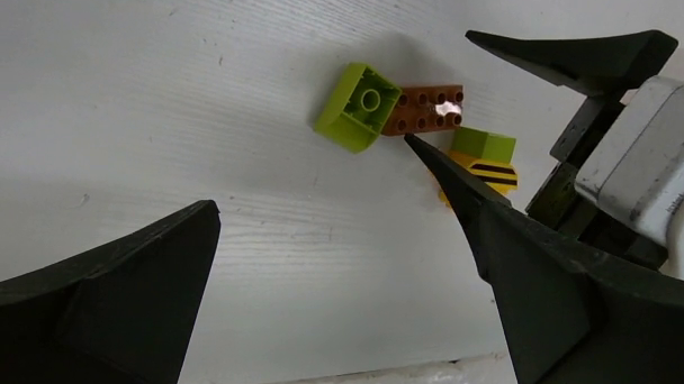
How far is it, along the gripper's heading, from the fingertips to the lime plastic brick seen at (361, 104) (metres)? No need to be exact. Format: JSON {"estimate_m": 0.11}
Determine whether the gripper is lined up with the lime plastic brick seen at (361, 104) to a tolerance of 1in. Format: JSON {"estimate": false}
